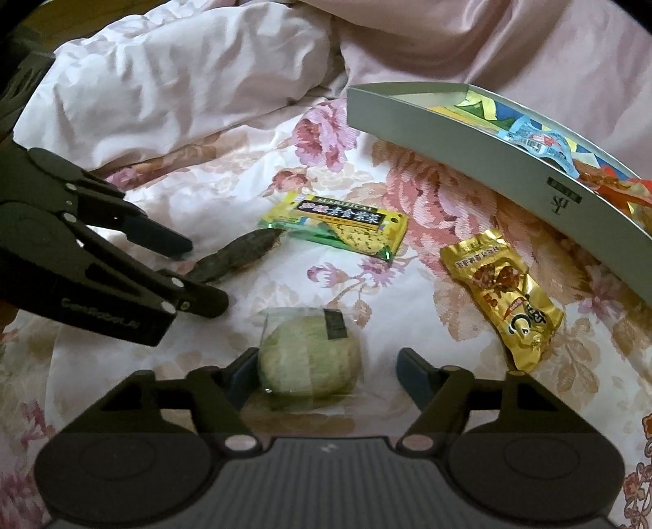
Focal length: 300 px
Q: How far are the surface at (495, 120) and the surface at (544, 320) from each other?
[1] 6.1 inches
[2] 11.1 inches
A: [2]
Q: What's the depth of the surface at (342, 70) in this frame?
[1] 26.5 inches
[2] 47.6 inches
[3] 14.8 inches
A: [3]
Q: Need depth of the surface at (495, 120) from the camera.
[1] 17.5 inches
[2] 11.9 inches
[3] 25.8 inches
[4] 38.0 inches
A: [2]
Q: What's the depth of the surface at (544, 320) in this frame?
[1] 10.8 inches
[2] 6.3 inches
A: [2]
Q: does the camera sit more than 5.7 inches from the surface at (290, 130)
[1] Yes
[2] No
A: [1]
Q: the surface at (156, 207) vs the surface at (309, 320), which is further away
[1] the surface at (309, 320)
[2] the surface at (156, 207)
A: [2]
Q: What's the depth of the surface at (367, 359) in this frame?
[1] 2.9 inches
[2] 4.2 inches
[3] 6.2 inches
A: [3]
